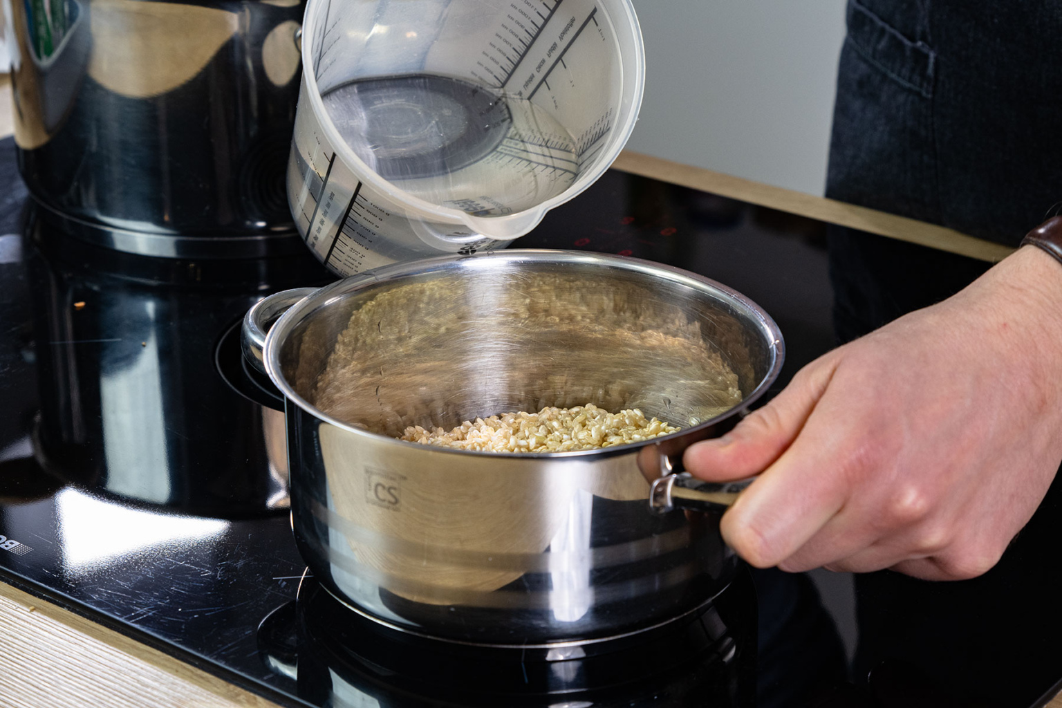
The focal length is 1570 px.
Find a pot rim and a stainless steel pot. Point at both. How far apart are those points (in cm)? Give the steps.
Pot rim: pixel (513, 257), depth ≈ 60.3 cm
Stainless steel pot: pixel (503, 501), depth ≈ 47.2 cm
Difference across the image ≈ 8.2 cm
Depth difference = 60.3 - 47.2 = 13.1 cm
Distance = sqrt(difference across the image^2 + depth difference^2) = sqrt(8.2^2 + 13.1^2) = 15.5 cm
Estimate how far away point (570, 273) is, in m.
0.605
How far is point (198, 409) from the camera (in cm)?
65.2
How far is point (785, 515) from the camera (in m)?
0.473
